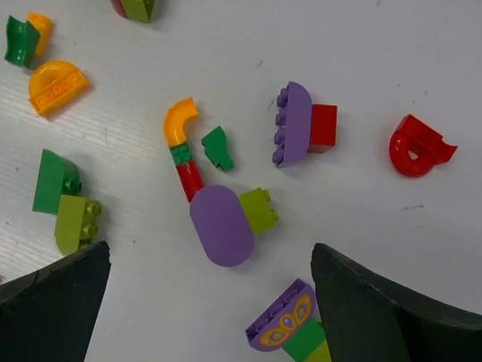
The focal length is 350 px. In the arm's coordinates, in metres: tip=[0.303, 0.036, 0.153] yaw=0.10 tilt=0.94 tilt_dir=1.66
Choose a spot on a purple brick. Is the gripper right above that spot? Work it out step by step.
Purple brick: at (284, 318)
Going straight down, the gripper lands at: (213, 241)
Gap right in the picture ≈ 0.054 m
Gap up in the picture ≈ -0.058 m
Picture right, in the arm's axes = (cos(yaw), sin(yaw)) = (cos(0.10), sin(0.10)) = (0.995, 0.100)
Picture up, in the arm's axes = (-sin(yaw), cos(yaw)) = (-0.100, 0.995)
Move = gap right × picture right + gap up × picture up = 0.054 × (0.995, 0.100) + (-0.058) × (-0.100, 0.995) = (0.060, -0.052) m
Target = tip + move = (0.303, 0.036) + (0.060, -0.052) = (0.363, -0.016) m
Length of the move = √(0.060² + (-0.052)²) = 0.079 m
Lined up (within 0.02 m)? 0.079 ≥ 0.02, so no
